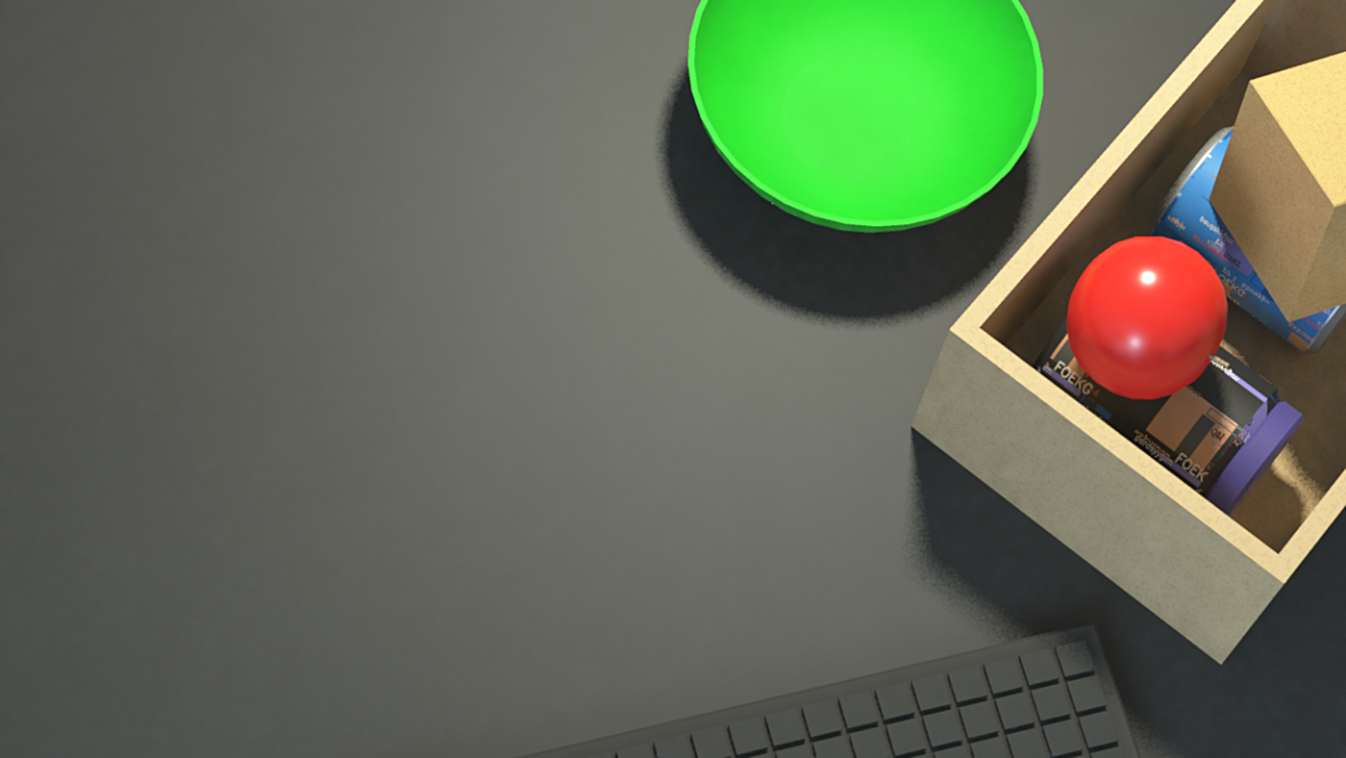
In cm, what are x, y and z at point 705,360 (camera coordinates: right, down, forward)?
(1.7, -1.0, 161.2)

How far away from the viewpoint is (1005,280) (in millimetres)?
1511

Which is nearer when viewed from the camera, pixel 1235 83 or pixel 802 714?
pixel 802 714

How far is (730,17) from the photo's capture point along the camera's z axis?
65.30 inches

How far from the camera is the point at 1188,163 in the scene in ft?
5.515

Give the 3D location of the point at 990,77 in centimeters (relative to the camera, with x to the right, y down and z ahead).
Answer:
(17.2, -16.3, 166.7)

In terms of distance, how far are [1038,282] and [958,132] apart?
0.425ft

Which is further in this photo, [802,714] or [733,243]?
[733,243]

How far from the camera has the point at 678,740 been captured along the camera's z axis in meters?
1.509

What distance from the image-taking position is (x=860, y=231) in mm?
1604

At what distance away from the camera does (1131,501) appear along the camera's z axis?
150.2 cm

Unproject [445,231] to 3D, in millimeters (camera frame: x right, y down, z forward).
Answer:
(-120, -78, 1629)

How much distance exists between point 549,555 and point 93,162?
324mm

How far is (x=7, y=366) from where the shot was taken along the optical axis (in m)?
1.576

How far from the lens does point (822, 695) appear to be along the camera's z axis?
152.8cm

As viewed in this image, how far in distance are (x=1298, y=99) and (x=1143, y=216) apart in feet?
0.558

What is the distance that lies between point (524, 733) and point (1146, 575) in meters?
0.322

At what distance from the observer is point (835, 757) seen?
59.54 inches

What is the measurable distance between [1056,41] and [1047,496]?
11.35 inches

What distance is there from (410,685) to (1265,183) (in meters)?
0.492
